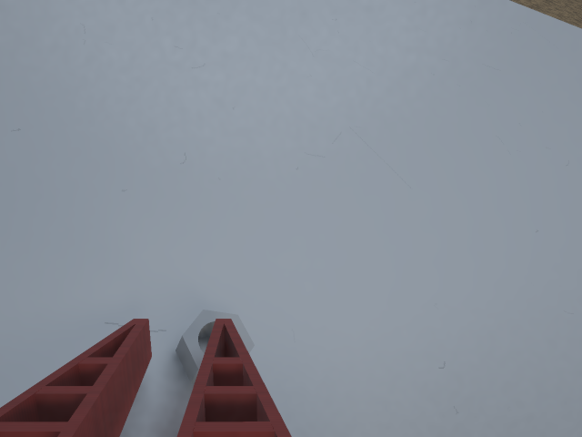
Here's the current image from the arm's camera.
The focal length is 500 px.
Prompt: the depth at the nut located at (204, 328) in cm?
Response: 15.1

Prompt: Estimate the camera's range to the spot at (125, 188). (Unit: cm)
Response: 18.4

Prompt: depth of the spot at (153, 193)
(Unit: cm)
Response: 18.7

